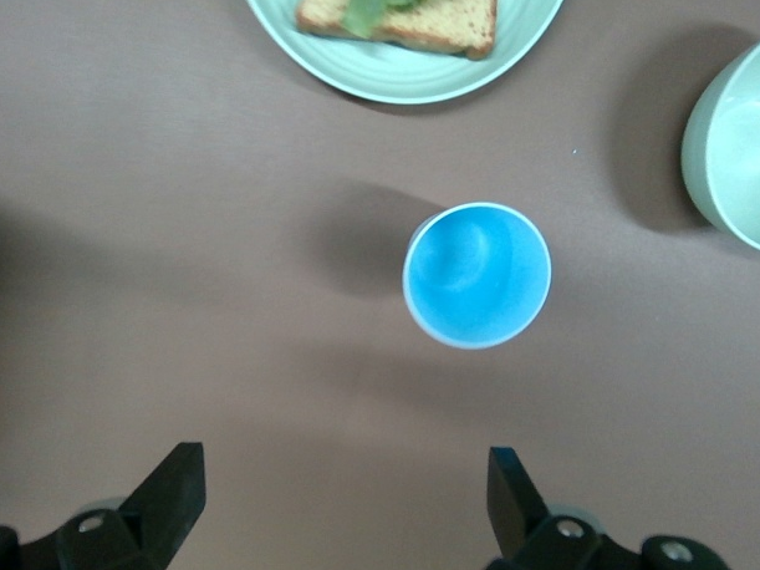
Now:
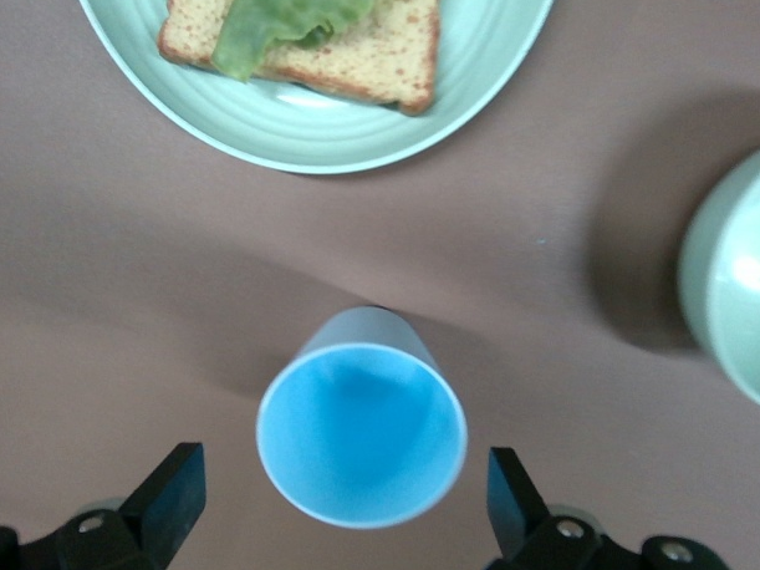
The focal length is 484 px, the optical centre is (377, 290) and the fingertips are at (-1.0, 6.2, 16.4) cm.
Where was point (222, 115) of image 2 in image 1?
[338, 69]
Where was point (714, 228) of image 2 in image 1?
[705, 121]
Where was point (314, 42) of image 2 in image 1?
[409, 7]
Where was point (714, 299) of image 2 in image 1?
[713, 171]
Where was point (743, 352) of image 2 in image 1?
[743, 216]
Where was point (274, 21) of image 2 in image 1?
out of view
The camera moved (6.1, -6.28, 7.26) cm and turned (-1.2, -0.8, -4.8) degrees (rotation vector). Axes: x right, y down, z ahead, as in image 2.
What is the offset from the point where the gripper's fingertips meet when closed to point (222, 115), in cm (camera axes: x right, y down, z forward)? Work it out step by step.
In image 1: (338, 69)
Lens distortion: small
Corrected for the turn = (338, 69) rotated by (1.2, 0.8, 4.8) degrees = (364, 55)
Disparity in x = 364 − 222 = 142 px
Pixels from centre = 364 − 377 = -13 px
Depth = (focal length × move right − pixels from centre × move ahead) ÷ disparity = (484 × 6.1 − (-13) × 7.26) ÷ 142 = (2952.4 − (-94.38)) ÷ 142 = 3046.78 ÷ 142 = 21.5 cm
Right of the camera = (x − centre x) × depth ÷ focal length = (222 − 377) × 21.5 ÷ 484 = -6.9 cm
Down from the camera = (y − centre y) × depth ÷ focal length = (115 − 290) × 21.5 ÷ 484 = -7.8 cm
From the fingertips = (right, down, depth) − fingertips = (-6.9, -7.8, 21.5) − (-1.0, 6.2, 16.4) = (-5.9, -14.0, 5.1) cm
Between the fingers? no
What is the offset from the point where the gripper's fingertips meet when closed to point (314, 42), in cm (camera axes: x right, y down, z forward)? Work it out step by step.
In image 1: (409, 7)
Lens distortion: small
Corrected for the turn = (409, 7) rotated by (1.2, 0.8, 4.8) degrees = (441, -3)
Disparity in x = 441 − 314 = 127 px
Pixels from centre = 441 − 377 = 64 px
Depth = (focal length × move right − pixels from centre × move ahead) ÷ disparity = (484 × 6.1 − 64 × 7.26) ÷ 127 = (2952.4 − 464.64) ÷ 127 = 2487.76 ÷ 127 = 19.6 cm
Right of the camera = (x − centre x) × depth ÷ focal length = (314 − 377) × 19.6 ÷ 484 = -2.6 cm
Down from the camera = (y − centre y) × depth ÷ focal length = (42 − 290) × 19.6 ÷ 484 = -10.0 cm
From the fingertips = (right, down, depth) − fingertips = (-2.6, -10.0, 19.6) − (-1.0, 6.2, 16.4) = (-1.6, -16.2, 3.2) cm
Between the fingers? no
